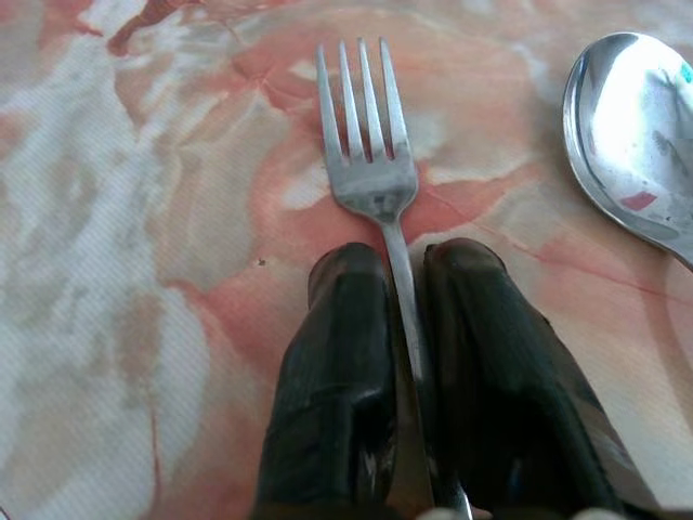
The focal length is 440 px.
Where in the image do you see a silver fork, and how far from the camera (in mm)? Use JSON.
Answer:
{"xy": [368, 163], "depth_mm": 122}

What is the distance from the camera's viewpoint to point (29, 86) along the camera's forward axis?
141 mm

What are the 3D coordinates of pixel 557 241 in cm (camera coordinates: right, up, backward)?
(5.4, 0.4, -11.1)

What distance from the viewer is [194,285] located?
108 millimetres

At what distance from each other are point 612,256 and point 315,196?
0.08 metres

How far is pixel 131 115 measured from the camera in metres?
0.13

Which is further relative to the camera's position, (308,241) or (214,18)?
(214,18)

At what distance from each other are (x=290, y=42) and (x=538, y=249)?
0.10 m

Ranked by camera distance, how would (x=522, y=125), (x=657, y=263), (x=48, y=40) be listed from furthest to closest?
1. (x=48, y=40)
2. (x=522, y=125)
3. (x=657, y=263)

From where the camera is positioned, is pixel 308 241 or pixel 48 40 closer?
pixel 308 241

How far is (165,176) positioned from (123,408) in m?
0.06

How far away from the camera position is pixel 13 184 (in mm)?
122

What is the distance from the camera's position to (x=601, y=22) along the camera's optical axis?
0.15m

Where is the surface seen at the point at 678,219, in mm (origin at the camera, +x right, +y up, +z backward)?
(83, 10, -109)

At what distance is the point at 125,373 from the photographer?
3.85 inches

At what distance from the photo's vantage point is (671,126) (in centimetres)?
11.0

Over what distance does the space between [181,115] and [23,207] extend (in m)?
0.05

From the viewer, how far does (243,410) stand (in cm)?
9.4
